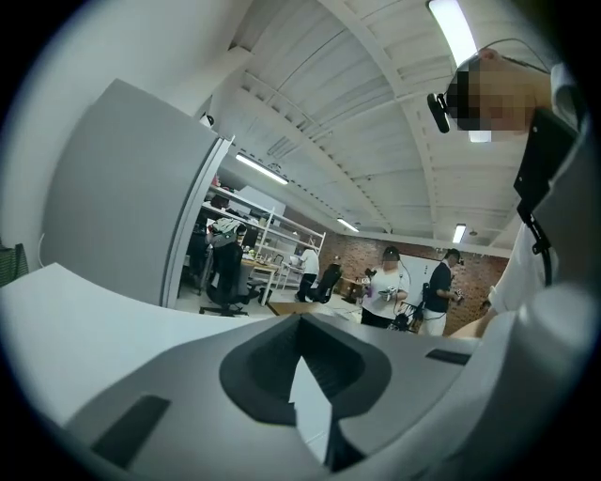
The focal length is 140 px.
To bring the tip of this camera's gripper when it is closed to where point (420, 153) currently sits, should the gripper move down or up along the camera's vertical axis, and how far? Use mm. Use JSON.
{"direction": "up", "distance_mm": 1310}

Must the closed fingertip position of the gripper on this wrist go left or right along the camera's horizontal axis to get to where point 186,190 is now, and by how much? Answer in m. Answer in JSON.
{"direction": "left", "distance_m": 0.462}

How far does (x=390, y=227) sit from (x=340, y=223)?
2.09m

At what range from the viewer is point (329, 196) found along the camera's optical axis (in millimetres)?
4726

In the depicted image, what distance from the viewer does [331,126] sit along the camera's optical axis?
2010mm

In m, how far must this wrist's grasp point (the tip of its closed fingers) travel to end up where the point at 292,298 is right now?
4.17

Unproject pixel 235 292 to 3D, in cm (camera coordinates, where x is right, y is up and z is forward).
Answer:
(-87.3, -70.7, 172.1)

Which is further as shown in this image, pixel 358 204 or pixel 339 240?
pixel 339 240

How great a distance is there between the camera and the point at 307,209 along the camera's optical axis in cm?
538.7

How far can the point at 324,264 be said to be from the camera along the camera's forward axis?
6.33 m

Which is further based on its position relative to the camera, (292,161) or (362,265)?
(362,265)

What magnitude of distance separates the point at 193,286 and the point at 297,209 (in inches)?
159.92

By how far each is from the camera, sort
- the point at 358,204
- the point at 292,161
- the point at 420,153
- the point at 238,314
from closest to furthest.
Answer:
the point at 420,153 → the point at 238,314 → the point at 292,161 → the point at 358,204

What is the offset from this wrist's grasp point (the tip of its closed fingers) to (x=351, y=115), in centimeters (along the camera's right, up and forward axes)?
(74.8, 191.8, 154.5)

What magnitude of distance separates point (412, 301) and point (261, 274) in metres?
3.46

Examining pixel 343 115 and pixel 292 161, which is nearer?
pixel 343 115

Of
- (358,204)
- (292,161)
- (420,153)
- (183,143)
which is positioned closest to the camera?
(183,143)

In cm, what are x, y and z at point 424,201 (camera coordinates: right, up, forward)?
(314.6, 96.7, 287.5)

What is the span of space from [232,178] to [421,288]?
5733 millimetres

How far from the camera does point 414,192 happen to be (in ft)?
9.07

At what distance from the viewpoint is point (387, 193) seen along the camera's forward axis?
131.43 inches

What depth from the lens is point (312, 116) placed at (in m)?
1.90

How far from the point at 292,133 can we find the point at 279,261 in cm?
374.2

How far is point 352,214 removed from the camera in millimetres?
5540

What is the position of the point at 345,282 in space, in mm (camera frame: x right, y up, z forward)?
(1893, -1849, 5825)

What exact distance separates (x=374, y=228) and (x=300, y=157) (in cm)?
429.9

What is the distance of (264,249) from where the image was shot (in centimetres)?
431.0
